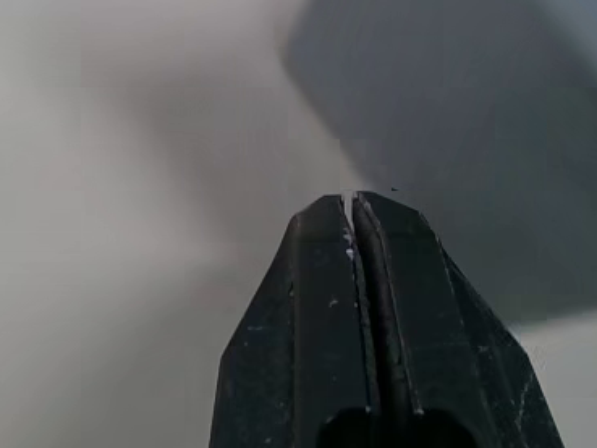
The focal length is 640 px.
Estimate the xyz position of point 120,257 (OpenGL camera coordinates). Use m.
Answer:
(-0.029, -0.005, -0.105)

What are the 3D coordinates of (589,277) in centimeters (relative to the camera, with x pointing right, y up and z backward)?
(3.7, -0.7, -8.3)

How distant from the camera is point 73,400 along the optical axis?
9.4 cm

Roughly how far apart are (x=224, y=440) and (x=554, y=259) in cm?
4.9

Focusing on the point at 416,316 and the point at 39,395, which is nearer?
the point at 416,316

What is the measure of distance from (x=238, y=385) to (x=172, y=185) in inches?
2.23

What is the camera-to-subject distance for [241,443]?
0.058m

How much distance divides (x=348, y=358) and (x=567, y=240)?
1.43 inches

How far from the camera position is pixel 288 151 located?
0.118 meters

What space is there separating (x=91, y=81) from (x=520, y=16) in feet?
0.249

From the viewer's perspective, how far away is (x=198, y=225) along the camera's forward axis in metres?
0.110

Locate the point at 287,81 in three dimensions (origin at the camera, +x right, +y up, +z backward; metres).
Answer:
(-0.002, 0.028, -0.123)

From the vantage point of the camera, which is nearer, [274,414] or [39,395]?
[274,414]

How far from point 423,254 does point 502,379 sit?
1.6cm

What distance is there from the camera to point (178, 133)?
0.114m

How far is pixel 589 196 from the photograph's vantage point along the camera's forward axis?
7.7 cm

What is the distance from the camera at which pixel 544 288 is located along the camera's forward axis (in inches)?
3.43

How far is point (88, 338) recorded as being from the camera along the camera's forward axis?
0.099 metres

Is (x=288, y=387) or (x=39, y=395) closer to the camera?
(x=288, y=387)

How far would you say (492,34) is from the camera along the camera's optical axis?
0.077 meters

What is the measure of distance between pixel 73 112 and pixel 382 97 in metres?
0.055
